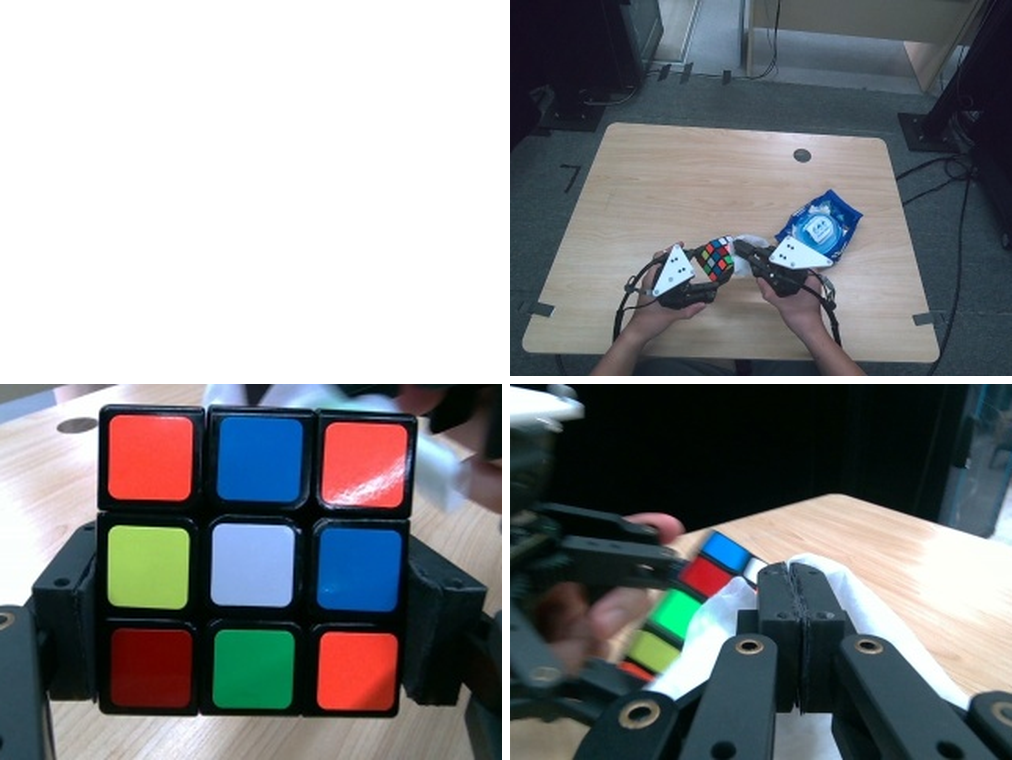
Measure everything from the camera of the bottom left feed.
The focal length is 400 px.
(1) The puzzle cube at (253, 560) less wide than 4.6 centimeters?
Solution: no
